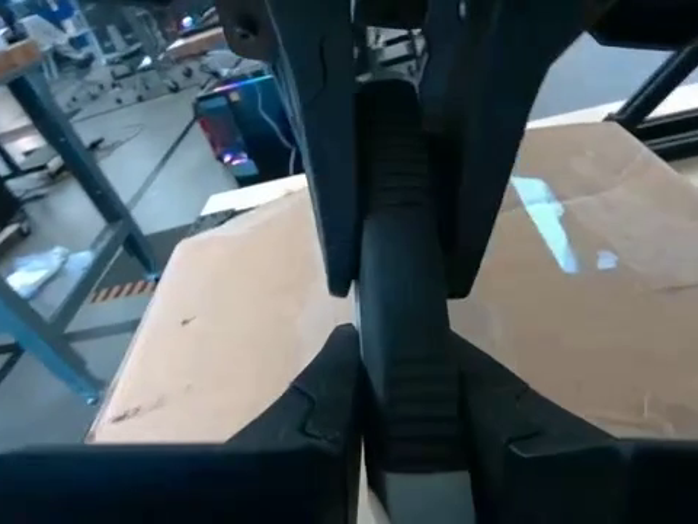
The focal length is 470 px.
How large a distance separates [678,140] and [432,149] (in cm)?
54.2

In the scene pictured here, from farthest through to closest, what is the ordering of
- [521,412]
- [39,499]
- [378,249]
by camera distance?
[378,249], [521,412], [39,499]

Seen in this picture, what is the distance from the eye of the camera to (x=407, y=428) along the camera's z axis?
0.073m

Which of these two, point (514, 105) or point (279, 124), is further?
point (279, 124)

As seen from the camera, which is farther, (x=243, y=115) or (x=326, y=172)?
(x=243, y=115)

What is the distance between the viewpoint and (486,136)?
0.099 metres

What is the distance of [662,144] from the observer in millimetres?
512

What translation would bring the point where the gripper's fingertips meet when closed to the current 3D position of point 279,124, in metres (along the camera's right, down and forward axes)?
(-0.350, -0.693, 2.211)

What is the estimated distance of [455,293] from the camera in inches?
4.20

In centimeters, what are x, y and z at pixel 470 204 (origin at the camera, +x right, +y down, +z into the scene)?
(2.6, -1.2, 10.1)

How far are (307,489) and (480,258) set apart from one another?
0.078 metres

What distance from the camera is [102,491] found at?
35 millimetres

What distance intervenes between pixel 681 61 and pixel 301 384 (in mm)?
537

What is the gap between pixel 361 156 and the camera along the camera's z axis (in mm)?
104

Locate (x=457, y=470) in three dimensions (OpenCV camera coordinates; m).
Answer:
(0.016, 0.032, 0.071)

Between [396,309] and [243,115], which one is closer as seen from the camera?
[396,309]

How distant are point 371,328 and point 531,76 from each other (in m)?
0.063

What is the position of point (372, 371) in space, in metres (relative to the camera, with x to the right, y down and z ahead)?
(0.004, 0.019, 0.080)

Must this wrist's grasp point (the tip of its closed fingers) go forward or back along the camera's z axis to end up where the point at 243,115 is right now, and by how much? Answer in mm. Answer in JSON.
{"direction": "forward", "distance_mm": 2212}

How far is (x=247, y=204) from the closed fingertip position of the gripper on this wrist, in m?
0.604

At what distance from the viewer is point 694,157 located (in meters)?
0.511

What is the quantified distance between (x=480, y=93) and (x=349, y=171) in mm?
31

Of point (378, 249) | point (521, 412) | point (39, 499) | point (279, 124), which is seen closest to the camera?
point (39, 499)

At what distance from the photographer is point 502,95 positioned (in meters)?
0.098

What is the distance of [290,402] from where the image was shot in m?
0.068

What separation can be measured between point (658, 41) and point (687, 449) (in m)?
0.147
